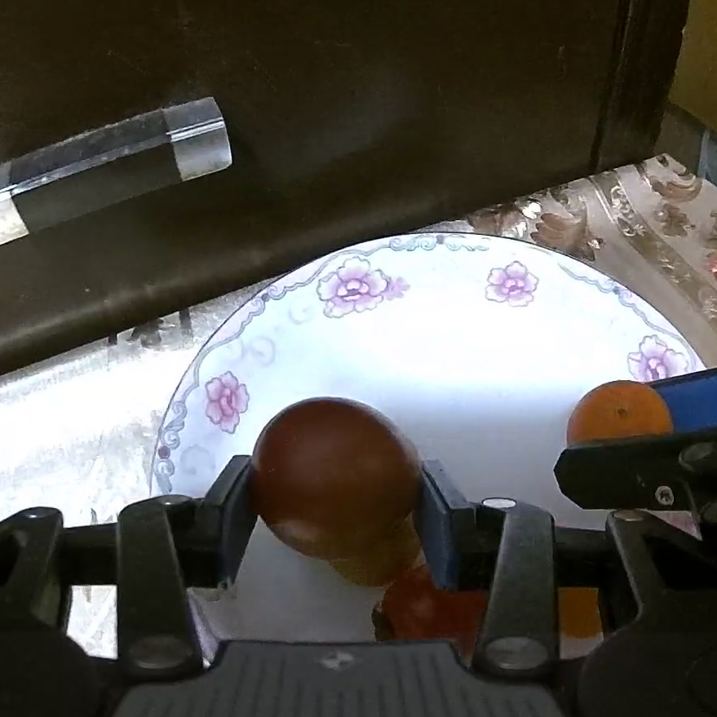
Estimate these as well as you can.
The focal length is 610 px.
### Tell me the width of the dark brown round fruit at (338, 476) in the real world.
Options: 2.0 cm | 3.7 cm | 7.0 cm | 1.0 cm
3.7 cm

